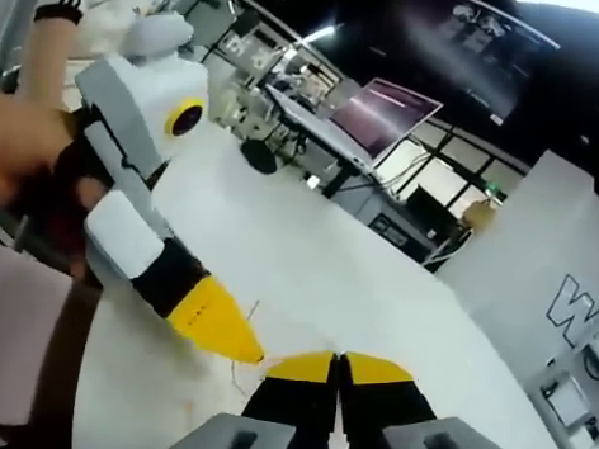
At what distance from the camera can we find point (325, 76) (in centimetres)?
501.4

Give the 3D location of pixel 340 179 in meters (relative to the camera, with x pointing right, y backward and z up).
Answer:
(0.125, -0.809, 0.139)

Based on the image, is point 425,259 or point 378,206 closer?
point 378,206

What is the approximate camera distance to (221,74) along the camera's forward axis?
3.081 meters

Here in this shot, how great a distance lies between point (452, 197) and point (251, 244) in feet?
13.610

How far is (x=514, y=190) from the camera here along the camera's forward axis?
7.336 ft

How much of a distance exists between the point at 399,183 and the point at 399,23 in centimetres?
428.1

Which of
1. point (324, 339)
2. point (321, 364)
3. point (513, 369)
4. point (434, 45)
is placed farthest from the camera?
point (513, 369)

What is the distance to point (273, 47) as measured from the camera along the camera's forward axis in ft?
15.734

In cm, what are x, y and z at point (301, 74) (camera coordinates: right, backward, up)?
(-4.1, -495.6, 312.6)

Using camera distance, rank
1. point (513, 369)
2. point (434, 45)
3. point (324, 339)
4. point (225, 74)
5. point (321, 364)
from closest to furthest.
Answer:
point (321, 364) → point (324, 339) → point (434, 45) → point (513, 369) → point (225, 74)

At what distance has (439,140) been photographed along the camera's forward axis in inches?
165.05

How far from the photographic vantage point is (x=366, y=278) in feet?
1.461

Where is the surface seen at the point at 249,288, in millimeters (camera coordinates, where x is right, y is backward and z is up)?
(-46, -233, -57)

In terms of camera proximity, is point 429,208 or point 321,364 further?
point 429,208

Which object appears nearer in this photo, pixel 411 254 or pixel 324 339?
pixel 324 339

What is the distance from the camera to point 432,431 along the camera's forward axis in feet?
0.145

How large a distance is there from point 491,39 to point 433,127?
4618mm

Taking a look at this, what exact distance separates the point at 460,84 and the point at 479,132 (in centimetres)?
407.1

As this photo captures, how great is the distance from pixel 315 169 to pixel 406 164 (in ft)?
8.464

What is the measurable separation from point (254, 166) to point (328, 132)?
229 millimetres

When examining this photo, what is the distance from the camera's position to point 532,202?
80.31 inches

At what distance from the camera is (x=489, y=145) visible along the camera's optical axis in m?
3.311
